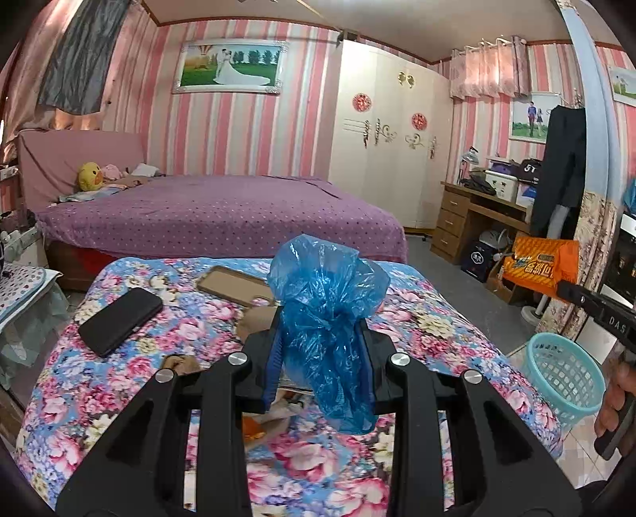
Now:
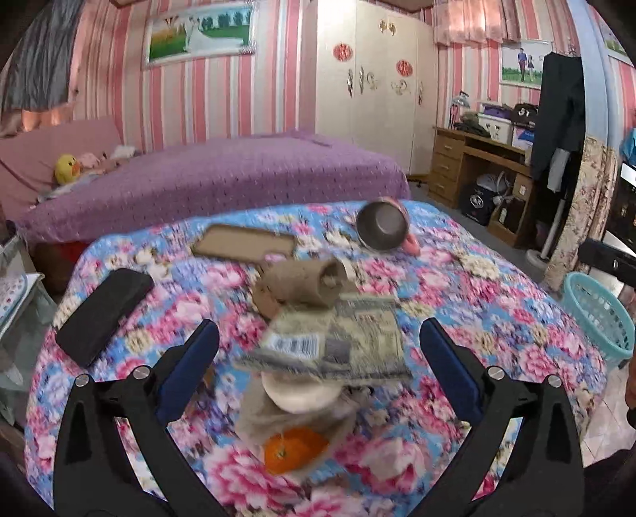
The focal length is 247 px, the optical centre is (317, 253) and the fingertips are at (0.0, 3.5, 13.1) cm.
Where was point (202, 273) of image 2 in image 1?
[202, 304]
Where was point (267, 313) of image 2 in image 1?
[244, 341]
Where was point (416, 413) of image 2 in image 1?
[336, 430]
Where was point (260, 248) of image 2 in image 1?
[251, 293]
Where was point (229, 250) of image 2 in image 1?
[225, 290]
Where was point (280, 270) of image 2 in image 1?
[257, 314]
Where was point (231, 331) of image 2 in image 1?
[217, 351]
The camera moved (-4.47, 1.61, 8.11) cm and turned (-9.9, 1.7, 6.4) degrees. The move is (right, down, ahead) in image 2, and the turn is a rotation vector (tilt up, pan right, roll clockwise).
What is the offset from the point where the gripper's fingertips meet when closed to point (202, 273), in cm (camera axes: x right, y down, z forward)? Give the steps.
In image 1: (202, 304)
Lens distortion: small
With the camera's turn undone = (202, 304) rotated by (9.9, -1.7, -6.4) degrees = (200, 274)
Disparity in x = 200 - 202 = -2 px, too small to triangulate
Estimated depth ≈ 28.4 cm
Right of the camera ≈ -14.4 cm
Down from the camera ≈ 2.5 cm
From the fingertips = (right, down, depth) - fingertips = (-14.4, 2.5, 28.4) - (0.0, 3.5, 13.1) = (-14.4, -1.0, 15.3) cm
Is that point where the fingertips would close? no
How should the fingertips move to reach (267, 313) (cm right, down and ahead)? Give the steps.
In image 1: (244, 341)
Lens distortion: too large to triangulate
Estimated depth ≈ 22.8 cm
Right of the camera ≈ -4.9 cm
Down from the camera ≈ 5.8 cm
From the fingertips = (right, down, depth) - fingertips = (-4.9, 5.8, 22.8) - (0.0, 3.5, 13.1) = (-4.9, 2.3, 9.7) cm
Is that point where the fingertips would close? no
